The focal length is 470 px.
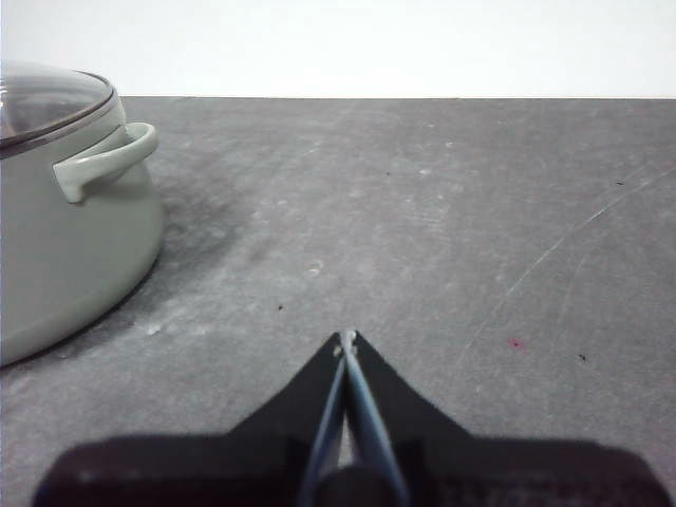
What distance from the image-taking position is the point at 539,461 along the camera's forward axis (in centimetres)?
5.4

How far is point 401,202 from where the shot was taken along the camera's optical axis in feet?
1.511

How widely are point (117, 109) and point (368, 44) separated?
1.634ft

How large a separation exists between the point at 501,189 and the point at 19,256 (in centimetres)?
39.3

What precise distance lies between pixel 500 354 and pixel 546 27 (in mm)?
550

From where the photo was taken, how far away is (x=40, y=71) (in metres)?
0.390

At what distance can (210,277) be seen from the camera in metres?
0.378

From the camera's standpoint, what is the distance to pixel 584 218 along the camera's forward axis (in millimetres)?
408

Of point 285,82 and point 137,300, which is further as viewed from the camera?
point 285,82

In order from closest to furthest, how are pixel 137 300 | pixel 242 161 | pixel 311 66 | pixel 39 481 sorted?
pixel 39 481 → pixel 137 300 → pixel 242 161 → pixel 311 66

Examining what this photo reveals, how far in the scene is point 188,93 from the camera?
0.869 meters

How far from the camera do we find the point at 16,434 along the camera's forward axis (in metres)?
0.262

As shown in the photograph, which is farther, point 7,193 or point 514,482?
point 7,193

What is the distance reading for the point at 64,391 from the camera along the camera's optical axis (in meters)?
0.287

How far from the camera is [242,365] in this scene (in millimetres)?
295

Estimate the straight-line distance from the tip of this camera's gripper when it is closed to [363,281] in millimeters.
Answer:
224

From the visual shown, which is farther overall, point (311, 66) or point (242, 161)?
point (311, 66)

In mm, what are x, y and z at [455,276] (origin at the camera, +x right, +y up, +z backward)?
(81, -18, -355)

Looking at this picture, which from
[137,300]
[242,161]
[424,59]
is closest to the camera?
[137,300]

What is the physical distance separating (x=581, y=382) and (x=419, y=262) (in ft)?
0.476

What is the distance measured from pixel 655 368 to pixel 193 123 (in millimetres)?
665

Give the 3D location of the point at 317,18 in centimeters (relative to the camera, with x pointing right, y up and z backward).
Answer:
(-4.5, 35.9, -73.4)

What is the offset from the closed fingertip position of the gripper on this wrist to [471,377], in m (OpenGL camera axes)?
(0.072, -0.046, -0.140)

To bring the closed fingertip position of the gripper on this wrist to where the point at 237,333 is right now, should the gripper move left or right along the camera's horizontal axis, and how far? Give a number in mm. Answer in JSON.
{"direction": "left", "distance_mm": 73}

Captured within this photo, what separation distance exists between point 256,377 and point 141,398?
0.067m

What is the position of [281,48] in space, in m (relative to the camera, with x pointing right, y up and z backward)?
(-0.105, 0.331, -0.774)

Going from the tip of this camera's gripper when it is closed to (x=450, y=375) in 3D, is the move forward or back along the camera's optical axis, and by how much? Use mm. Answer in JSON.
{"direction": "forward", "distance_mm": 142}
